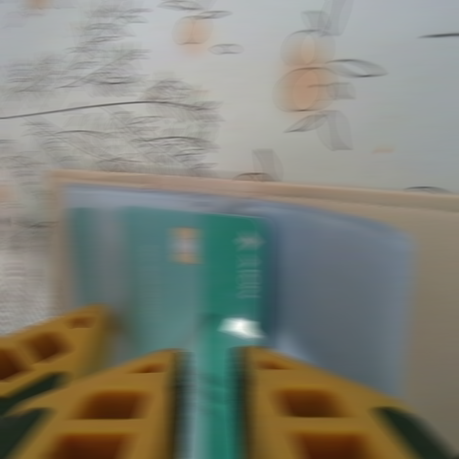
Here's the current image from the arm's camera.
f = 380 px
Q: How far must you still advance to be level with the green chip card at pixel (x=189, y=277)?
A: 1.2 in.
